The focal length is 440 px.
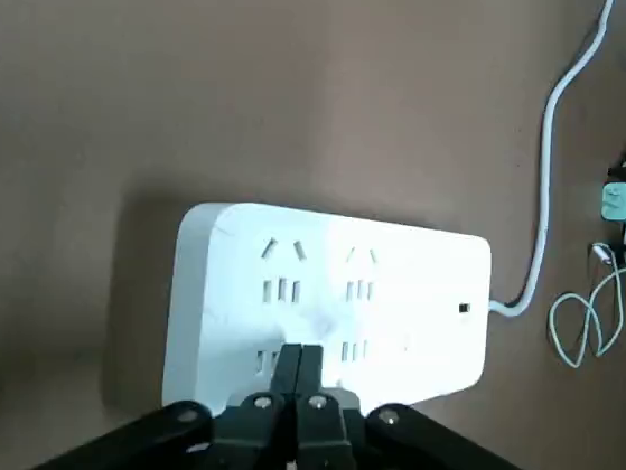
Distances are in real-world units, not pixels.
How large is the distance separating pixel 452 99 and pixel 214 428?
0.807ft

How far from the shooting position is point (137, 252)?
153 mm

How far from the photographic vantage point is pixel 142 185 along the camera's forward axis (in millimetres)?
153

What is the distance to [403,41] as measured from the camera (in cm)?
24.3

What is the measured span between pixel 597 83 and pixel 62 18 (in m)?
0.513

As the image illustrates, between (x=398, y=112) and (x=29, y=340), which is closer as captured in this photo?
(x=29, y=340)

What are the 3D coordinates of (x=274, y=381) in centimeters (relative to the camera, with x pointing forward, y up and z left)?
(12.4, -4.1, 1.1)

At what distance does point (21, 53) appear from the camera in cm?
12.9

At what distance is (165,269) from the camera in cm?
15.9

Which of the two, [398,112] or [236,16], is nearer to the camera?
[236,16]

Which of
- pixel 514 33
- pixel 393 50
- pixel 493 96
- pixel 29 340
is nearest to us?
pixel 29 340

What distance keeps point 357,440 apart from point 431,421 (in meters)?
0.018

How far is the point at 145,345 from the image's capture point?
156 millimetres

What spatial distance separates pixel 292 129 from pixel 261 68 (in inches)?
1.13

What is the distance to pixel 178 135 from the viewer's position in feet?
0.528

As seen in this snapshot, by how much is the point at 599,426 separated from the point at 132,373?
54.4 centimetres

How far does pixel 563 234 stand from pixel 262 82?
0.347 m

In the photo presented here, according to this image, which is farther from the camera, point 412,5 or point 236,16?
point 412,5

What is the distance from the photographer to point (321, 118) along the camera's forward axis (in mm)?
205

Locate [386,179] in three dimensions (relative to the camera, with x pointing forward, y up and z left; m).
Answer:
(0.237, 0.030, -0.041)

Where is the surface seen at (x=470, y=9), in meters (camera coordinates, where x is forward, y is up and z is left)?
(0.289, 0.154, -0.108)

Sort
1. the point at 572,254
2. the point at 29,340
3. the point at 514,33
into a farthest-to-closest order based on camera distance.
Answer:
the point at 572,254
the point at 514,33
the point at 29,340

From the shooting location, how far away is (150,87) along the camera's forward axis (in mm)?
154
